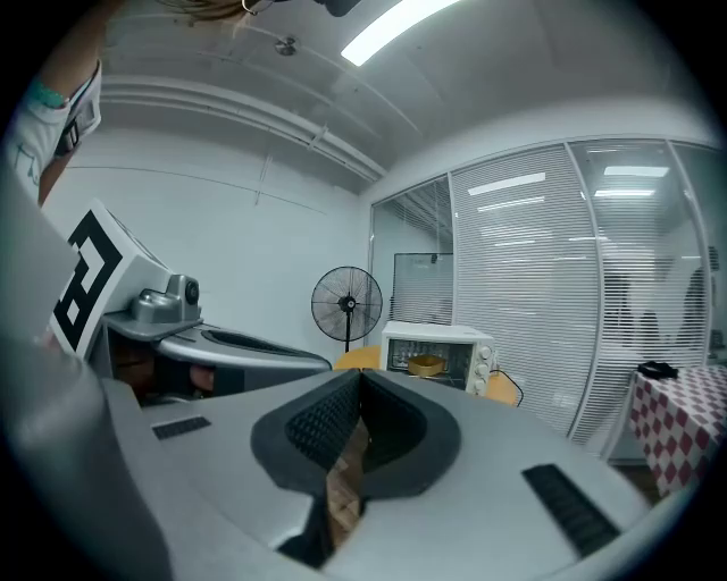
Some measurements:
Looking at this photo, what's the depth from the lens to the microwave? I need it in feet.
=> 2.6 ft
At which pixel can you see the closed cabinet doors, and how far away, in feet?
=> This photo doesn't show any closed cabinet doors.
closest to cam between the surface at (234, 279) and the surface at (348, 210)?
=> the surface at (234, 279)
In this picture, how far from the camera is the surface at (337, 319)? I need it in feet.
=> 6.1 ft
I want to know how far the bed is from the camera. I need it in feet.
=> I can't tell, because I don't see any bed.
